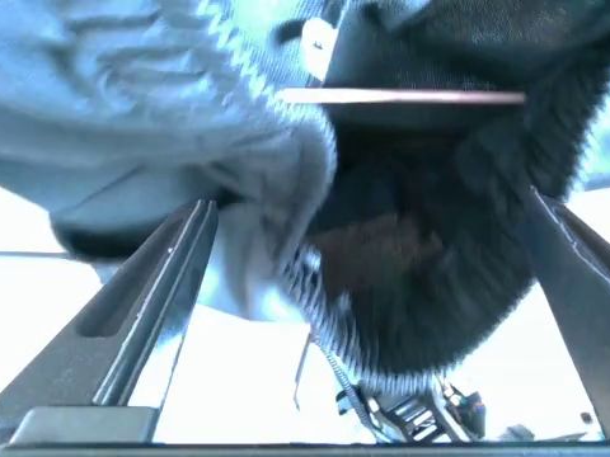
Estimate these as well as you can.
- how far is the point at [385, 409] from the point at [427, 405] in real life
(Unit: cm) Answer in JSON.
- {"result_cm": 10.1}
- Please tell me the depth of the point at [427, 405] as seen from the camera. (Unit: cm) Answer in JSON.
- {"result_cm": 93.3}
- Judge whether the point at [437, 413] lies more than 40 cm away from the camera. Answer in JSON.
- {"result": true}
